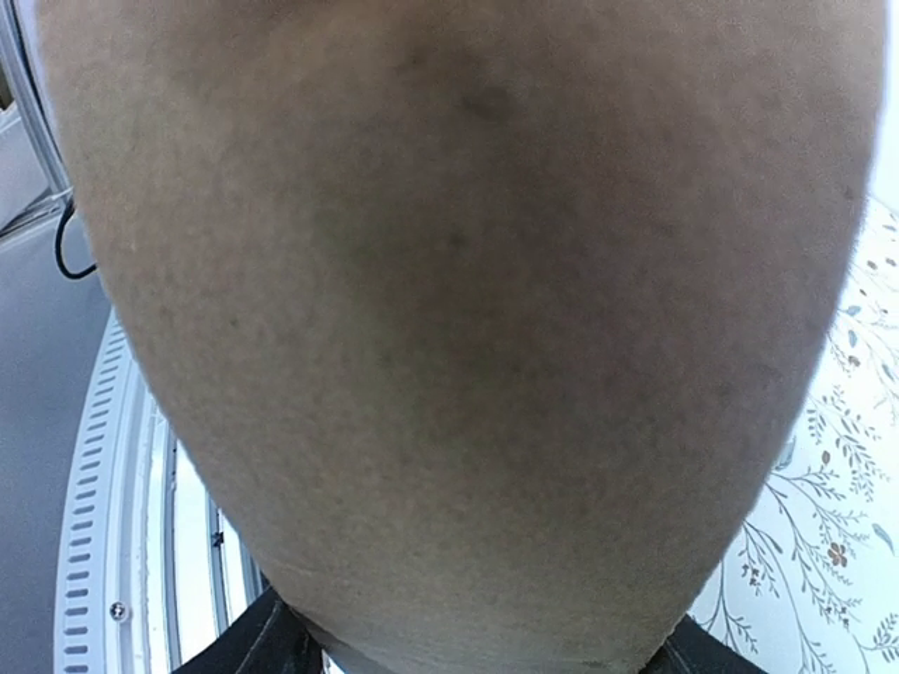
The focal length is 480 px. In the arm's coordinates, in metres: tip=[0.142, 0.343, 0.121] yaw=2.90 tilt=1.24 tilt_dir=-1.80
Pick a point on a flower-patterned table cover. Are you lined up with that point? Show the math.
Flower-patterned table cover: at (801, 596)
Where the gripper would land, going straight down: (474, 654)
Offset right in the picture ~ 0.161 m
Offset up in the picture ~ -0.002 m
Picture right, in the arm's axes = (cos(yaw), sin(yaw)) = (cos(2.90), sin(2.90)) = (-0.971, 0.239)
Picture up, in the arm's axes = (-sin(yaw), cos(yaw)) = (-0.239, -0.971)
Move = offset right * picture right + offset up * picture up = 0.161 * (-0.971, 0.239) + (-0.002) * (-0.239, -0.971) = (-0.156, 0.040) m
New position = tip + move = (0.142, 0.343) + (-0.156, 0.040) = (-0.014, 0.383) m
Distance to move = sqrt((-0.156)**2 + 0.040**2) = 0.161 m
Lined up (within 0.02 m)? 0.161 >= 0.02, so no
